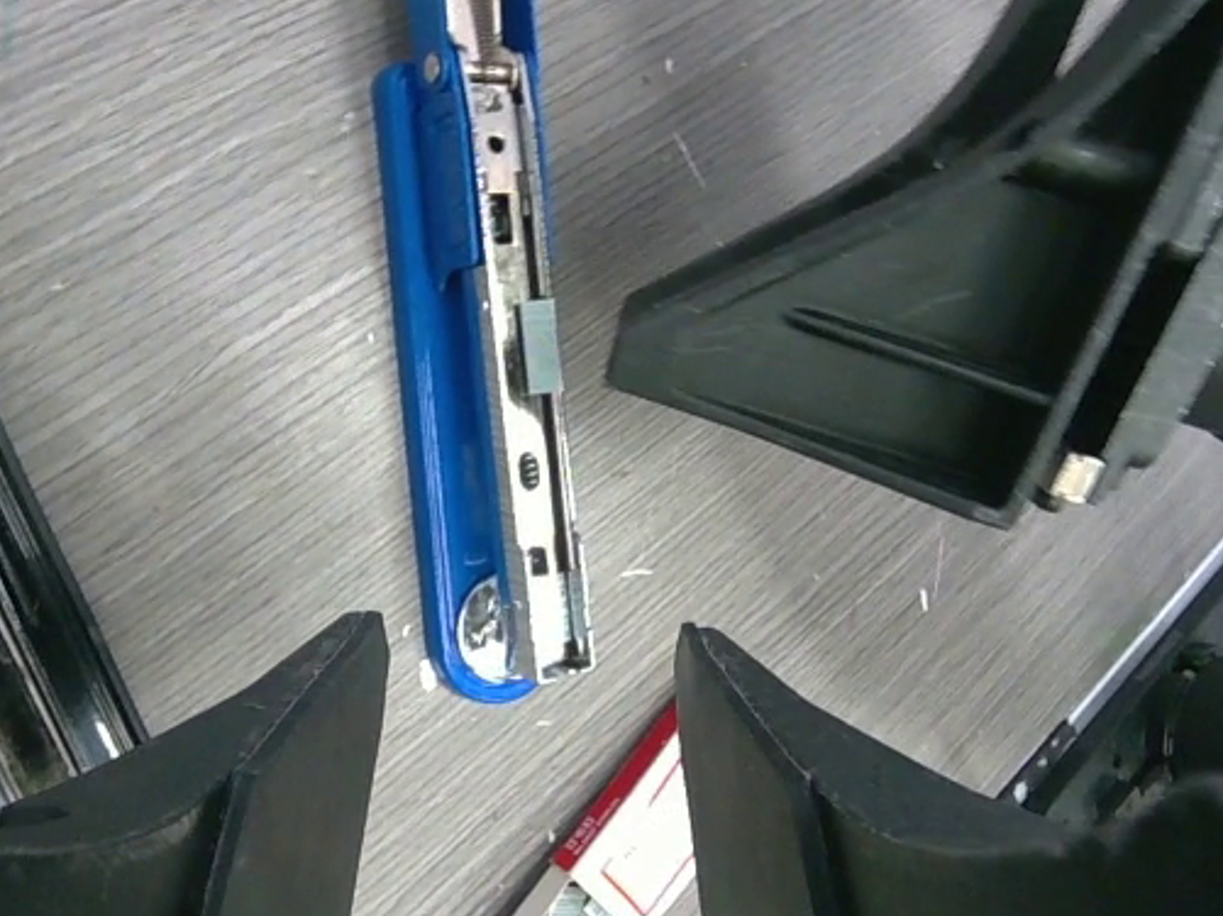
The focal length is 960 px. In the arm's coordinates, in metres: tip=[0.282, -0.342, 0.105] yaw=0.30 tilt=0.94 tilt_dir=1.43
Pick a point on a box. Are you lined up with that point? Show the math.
Box: pixel (623, 865)
Spot straight below the gripper: (339, 574)
Error right in the image ≈ 0.076 m
Error up in the image ≈ -0.082 m
Image right, in the arm's axes = (cos(yaw), sin(yaw)) = (cos(0.30), sin(0.30)) = (0.955, 0.296)
Image up, in the arm's axes = (-sin(yaw), cos(yaw)) = (-0.296, 0.955)
Move = error right · image right + error up · image up = 0.076 · (0.955, 0.296) + (-0.082) · (-0.296, 0.955) = (0.097, -0.056) m
Goal = tip + move = (0.282, -0.342) + (0.097, -0.056) = (0.379, -0.398) m
Length of the move = √(0.097² + (-0.056)²) = 0.112 m
Lined up (within 0.02 m)? 0.112 ≥ 0.02, so no
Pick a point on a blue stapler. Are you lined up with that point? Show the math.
Blue stapler: pixel (460, 130)
Spot straight below the gripper: (339, 574)
Error right in the image ≈ 0.015 m
Error up in the image ≈ 0.096 m
Image right, in the arm's axes = (cos(yaw), sin(yaw)) = (cos(0.30), sin(0.30)) = (0.955, 0.296)
Image up, in the arm's axes = (-sin(yaw), cos(yaw)) = (-0.296, 0.955)
Move = error right · image right + error up · image up = 0.015 · (0.955, 0.296) + 0.096 · (-0.296, 0.955) = (-0.014, 0.096) m
Goal = tip + move = (0.282, -0.342) + (-0.014, 0.096) = (0.268, -0.246) m
Length of the move = √((-0.014)² + 0.096²) = 0.097 m
Lined up (within 0.02 m)? 0.097 ≥ 0.02, so no
